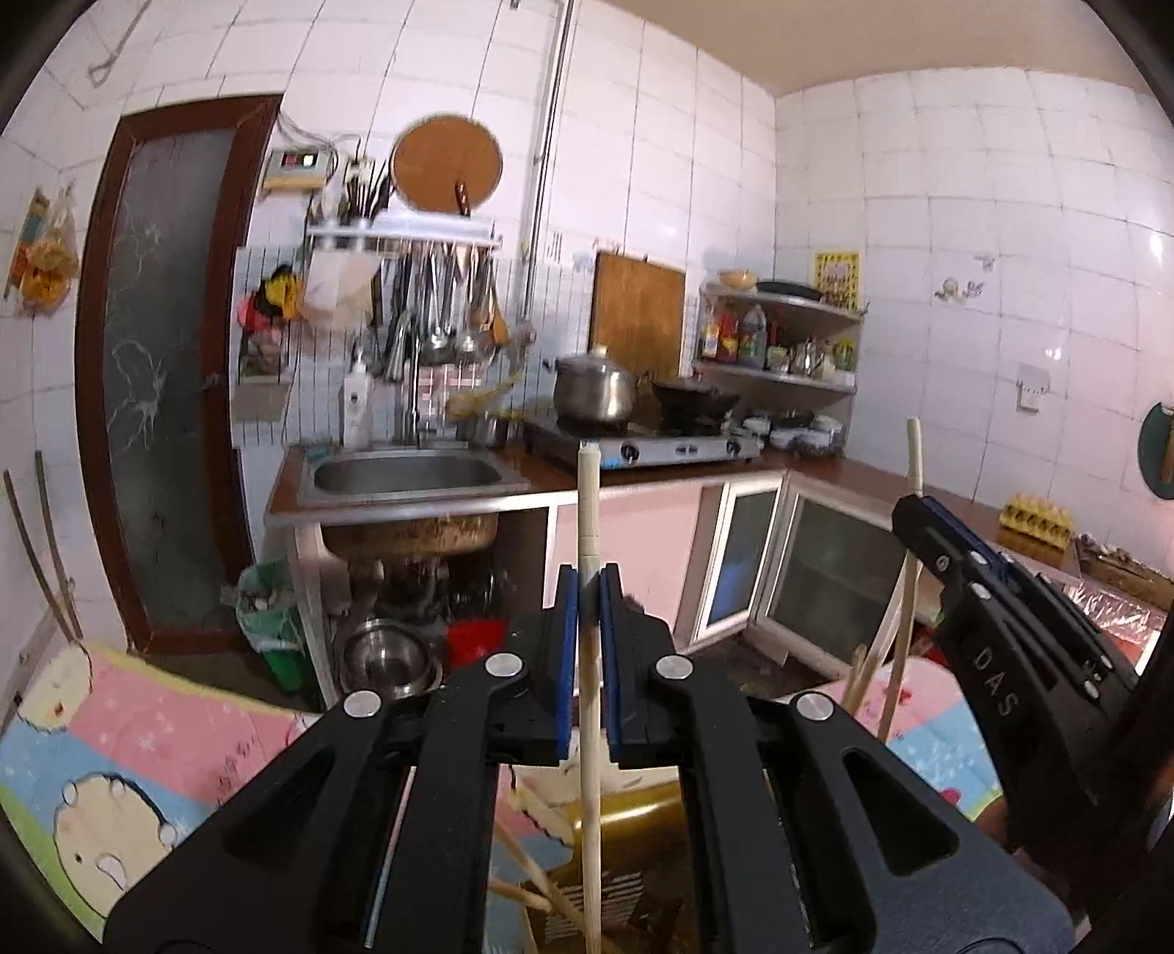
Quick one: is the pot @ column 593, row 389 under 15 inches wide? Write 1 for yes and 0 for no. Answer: 1
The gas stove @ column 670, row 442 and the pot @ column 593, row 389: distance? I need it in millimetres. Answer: 261 millimetres
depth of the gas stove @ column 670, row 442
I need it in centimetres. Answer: 126.0 centimetres
